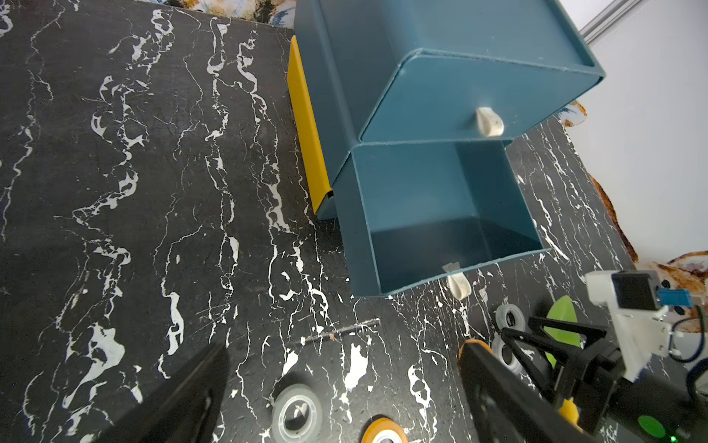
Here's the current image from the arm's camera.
Looking at this photo, what's the depth of the spot at pixel [274, 140] (centimetres)? -> 33.3
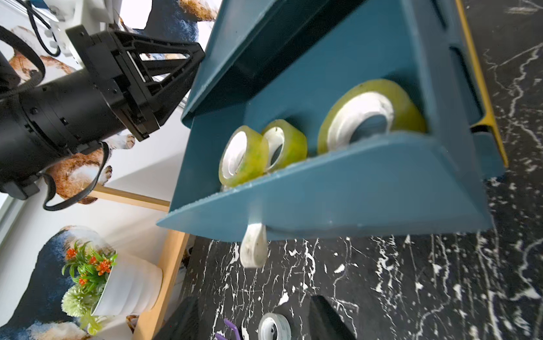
Looking at this photo, what's the depth of the spot at pixel [138, 216] (centimetres)? -> 60.3
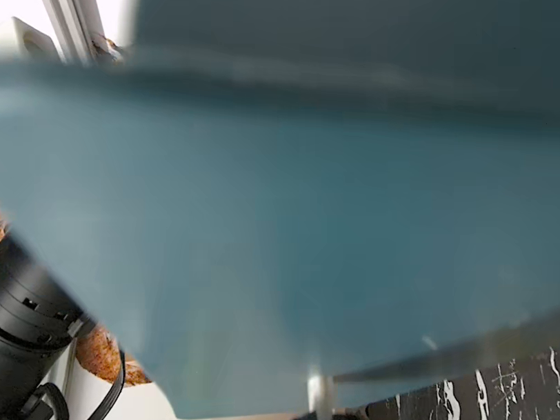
Looking at this photo, what's the depth of the spot at pixel [22, 276] (centimetres)? -> 23.1
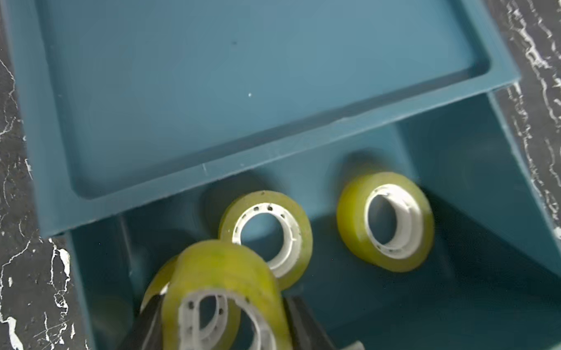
Looking at this photo, what's the depth of the spot at pixel [133, 30] (centimetres)? -> 9.3
